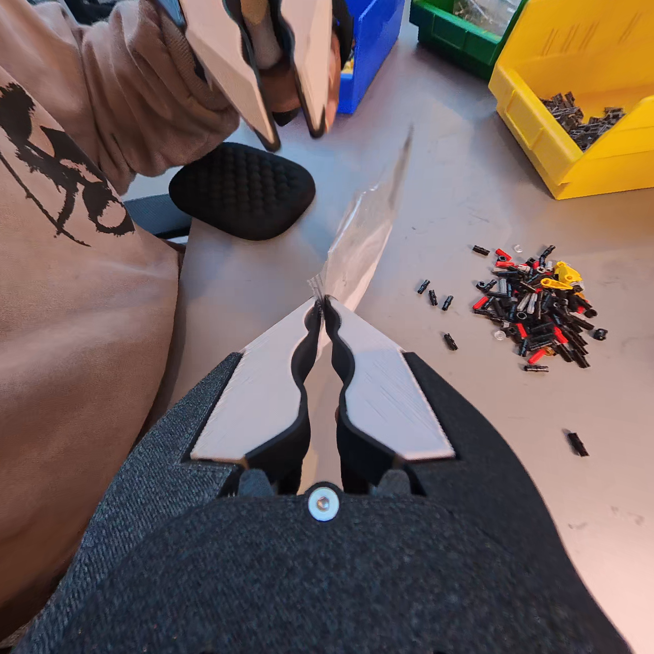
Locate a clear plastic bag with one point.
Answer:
(361, 233)

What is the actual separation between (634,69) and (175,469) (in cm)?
64.0

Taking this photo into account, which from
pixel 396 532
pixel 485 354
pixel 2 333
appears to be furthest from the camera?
pixel 485 354

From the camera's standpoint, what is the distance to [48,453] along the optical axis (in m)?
0.163

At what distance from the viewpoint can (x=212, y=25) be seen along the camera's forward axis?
0.121 m

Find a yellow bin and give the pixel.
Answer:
(566,106)

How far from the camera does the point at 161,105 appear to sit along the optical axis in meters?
0.270

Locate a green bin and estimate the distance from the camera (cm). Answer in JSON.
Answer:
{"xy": [456, 32], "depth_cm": 40.8}

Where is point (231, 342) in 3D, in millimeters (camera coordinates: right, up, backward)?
(-91, -14, -262)

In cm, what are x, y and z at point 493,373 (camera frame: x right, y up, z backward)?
(13.8, -3.9, -22.8)

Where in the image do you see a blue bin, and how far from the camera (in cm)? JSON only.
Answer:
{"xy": [368, 53], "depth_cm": 37.7}

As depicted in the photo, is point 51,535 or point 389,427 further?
point 51,535

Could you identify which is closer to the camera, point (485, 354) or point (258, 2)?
point (258, 2)

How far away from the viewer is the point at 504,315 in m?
0.246

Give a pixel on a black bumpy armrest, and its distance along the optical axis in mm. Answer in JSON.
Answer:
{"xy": [244, 191], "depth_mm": 325}

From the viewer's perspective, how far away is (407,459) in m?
0.063

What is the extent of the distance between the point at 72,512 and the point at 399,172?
0.442m

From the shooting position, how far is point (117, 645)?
0.037m

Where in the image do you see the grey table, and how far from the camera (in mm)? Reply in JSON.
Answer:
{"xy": [460, 177], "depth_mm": 334}

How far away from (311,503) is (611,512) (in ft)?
0.808

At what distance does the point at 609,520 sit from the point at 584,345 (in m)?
0.126

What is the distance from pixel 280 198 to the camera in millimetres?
317

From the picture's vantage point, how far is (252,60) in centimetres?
13.0
